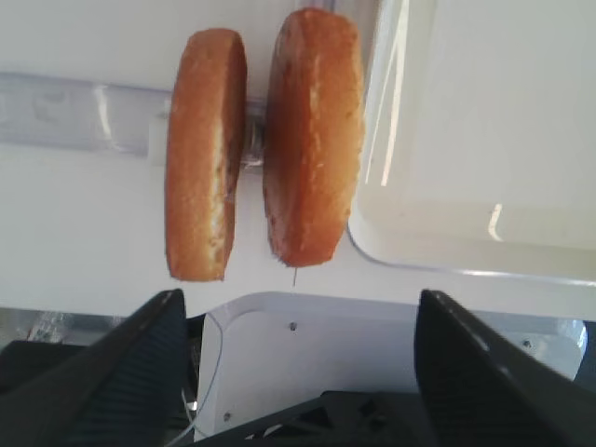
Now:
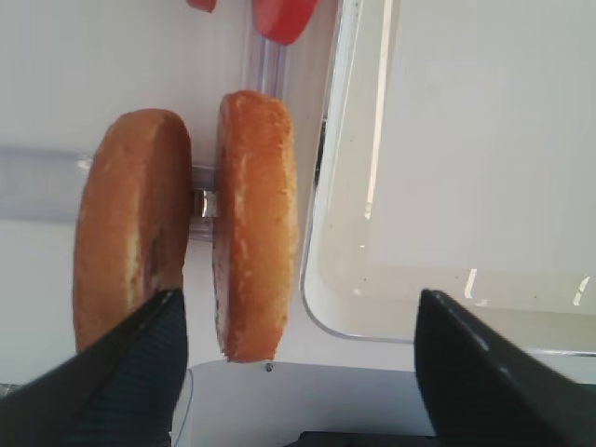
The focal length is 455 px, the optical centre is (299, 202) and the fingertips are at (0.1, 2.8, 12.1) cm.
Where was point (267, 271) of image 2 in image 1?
[336, 163]
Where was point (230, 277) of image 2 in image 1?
[299, 174]
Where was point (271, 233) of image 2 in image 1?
[342, 127]
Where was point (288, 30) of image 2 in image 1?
out of view
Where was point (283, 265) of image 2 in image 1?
[352, 159]
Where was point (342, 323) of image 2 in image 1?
[380, 251]
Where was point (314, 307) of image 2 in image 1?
[355, 235]
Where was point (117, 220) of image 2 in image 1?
[206, 112]
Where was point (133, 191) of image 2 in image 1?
[218, 89]
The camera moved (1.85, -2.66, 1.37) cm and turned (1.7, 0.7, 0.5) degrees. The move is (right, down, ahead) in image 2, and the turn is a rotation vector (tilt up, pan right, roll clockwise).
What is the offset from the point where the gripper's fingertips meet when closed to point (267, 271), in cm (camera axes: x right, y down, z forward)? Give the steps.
Match in image 1: (336, 163)
Lens distortion: small
Corrected for the turn = (336, 163) rotated by (-1.7, -0.7, -0.5) degrees = (330, 176)
Disparity in y = 176 - 271 = -95 px
Pixels from centre = 176 - 202 = -26 px
Depth = (focal length · move down - pixels from centre · move ahead) / disparity = (455 · (-2.66) - (-26) · 1.37) / (-95) = (-1210.3 - (-35.62)) / (-95) = -1174.68 / (-95) = 12.4 cm
Right of the camera = (x - centre x) · depth / focal length = (267 - 299) · 12.4 / 455 = -0.9 cm
Down from the camera = (y - centre y) · depth / focal length = (271 - 202) · 12.4 / 455 = 1.9 cm
Offset = (right, down, depth) - fingertips = (-0.9, 1.9, 12.4) - (0.1, 2.8, 12.1) = (-1.0, -0.9, 0.3) cm
Between the fingers? maybe
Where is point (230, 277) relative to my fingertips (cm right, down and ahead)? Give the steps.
Match in image 1: (299, 174)
Lens distortion: small
Corrected for the turn = (299, 174) rotated by (-1.7, -0.7, -0.5) degrees = (293, 188)
Disparity in y = 188 - 277 = -89 px
Pixels from centre = 188 - 202 = -14 px
Depth = (focal length · move down - pixels from centre · move ahead) / disparity = (455 · (-2.66) - (-14) · 1.37) / (-89) = (-1210.3 - (-19.18)) / (-89) = -1191.12 / (-89) = 13.4 cm
Right of the camera = (x - centre x) · depth / focal length = (230 - 299) · 13.4 / 455 = -2.0 cm
Down from the camera = (y - centre y) · depth / focal length = (277 - 202) · 13.4 / 455 = 2.2 cm
Offset = (right, down, depth) - fingertips = (-2.0, 2.2, 13.4) - (0.1, 2.8, 12.1) = (-2.1, -0.6, 1.3) cm
Between the fingers? maybe
